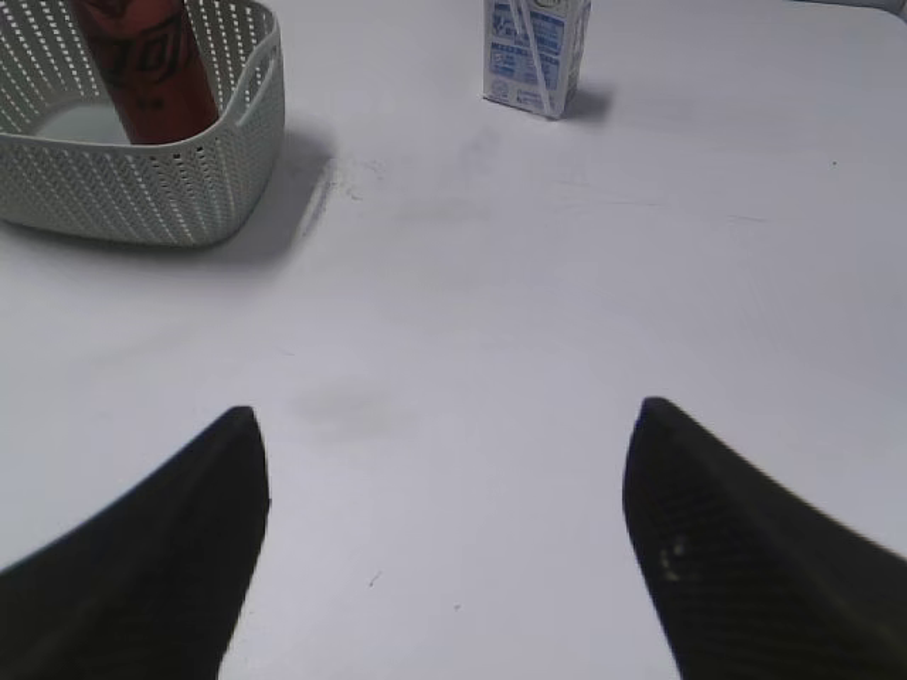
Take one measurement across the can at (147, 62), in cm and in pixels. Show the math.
True size: about 5.1 cm
Edges: (102, 78), (197, 46)
Size in the image = sqrt((197 - 102)^2 + (78 - 46)^2) = 100 px
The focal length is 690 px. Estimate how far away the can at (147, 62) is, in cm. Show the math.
Depth = focal length * true size / size in the image = 690 * 5.1 / 100 = 35.2 cm
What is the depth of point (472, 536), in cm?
30.9
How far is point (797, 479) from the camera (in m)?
0.325
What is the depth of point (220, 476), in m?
0.096
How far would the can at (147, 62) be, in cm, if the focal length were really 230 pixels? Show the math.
Depth = focal length * true size / size in the image = 230 * 5.1 / 100 = 11.7 cm
